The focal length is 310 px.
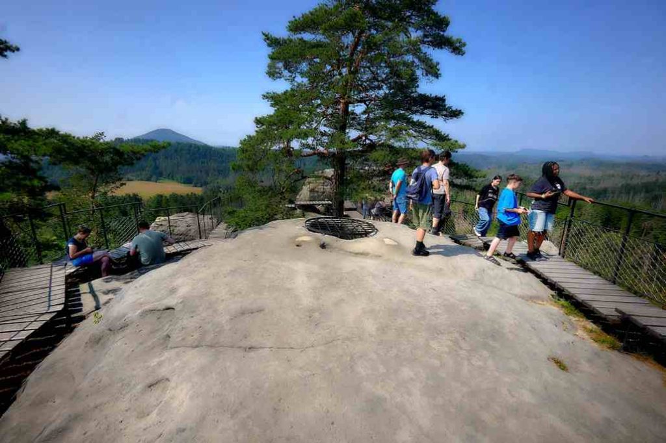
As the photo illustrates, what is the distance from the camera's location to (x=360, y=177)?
1436 cm

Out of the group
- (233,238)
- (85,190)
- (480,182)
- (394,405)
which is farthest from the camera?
(85,190)

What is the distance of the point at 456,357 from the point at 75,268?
24.4 ft

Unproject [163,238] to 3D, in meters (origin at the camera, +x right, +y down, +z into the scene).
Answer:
(-4.13, 0.42, 7.51)

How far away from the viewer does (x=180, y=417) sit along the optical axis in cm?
233

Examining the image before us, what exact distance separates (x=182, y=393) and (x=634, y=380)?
14.5 feet

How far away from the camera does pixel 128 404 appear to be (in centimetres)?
255

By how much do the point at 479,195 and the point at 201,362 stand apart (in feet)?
23.4

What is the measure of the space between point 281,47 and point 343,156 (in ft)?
18.2

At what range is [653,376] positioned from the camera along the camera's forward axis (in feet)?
10.9

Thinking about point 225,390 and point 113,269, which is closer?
point 225,390

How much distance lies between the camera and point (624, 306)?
436 centimetres

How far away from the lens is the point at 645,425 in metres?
2.56

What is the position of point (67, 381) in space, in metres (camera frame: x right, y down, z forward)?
(-2.87, 1.73, 3.33)

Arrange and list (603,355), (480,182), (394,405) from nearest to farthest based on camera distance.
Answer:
1. (394,405)
2. (603,355)
3. (480,182)

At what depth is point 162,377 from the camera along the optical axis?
9.00 feet

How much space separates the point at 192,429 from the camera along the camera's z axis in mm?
2230

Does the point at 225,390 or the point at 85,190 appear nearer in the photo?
the point at 225,390

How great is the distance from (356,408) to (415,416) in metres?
0.46

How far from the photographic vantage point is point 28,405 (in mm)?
3062

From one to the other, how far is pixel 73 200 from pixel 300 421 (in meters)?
36.1

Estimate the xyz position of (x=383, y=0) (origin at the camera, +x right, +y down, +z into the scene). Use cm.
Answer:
(210, -922, 1286)

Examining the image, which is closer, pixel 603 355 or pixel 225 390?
pixel 225 390
